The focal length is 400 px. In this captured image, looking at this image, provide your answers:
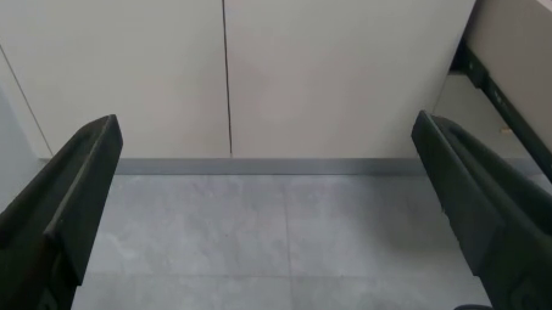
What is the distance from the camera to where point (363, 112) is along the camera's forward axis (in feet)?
2.73

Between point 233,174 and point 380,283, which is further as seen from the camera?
point 233,174

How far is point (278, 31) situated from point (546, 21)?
1.242 feet

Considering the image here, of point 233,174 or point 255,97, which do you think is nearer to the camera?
point 255,97

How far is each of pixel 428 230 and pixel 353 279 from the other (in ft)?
0.72

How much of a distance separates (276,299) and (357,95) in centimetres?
43.6

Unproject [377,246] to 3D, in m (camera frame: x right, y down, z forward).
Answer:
(0.216, 0.199, 0.898)

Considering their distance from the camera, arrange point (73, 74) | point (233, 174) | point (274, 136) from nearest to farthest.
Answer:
1. point (73, 74)
2. point (274, 136)
3. point (233, 174)

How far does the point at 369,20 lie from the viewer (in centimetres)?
68.3

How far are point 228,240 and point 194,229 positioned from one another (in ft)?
0.28

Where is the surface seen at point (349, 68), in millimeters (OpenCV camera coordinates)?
(132, -161, 752)

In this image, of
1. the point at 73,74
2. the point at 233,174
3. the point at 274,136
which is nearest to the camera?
the point at 73,74

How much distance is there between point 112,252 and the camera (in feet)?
2.79

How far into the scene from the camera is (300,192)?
101.0 cm

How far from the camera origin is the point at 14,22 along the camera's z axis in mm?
636

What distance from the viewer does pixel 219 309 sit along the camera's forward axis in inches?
30.67

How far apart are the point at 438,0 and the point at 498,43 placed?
115 millimetres

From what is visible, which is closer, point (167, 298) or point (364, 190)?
point (167, 298)

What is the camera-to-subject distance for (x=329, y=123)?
85.1cm

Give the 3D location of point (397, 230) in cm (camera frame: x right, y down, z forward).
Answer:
(26.9, 17.0, 92.9)

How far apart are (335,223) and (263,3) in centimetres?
52.7

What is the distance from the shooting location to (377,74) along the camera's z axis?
2.511 feet

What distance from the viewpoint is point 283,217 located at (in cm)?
95.0
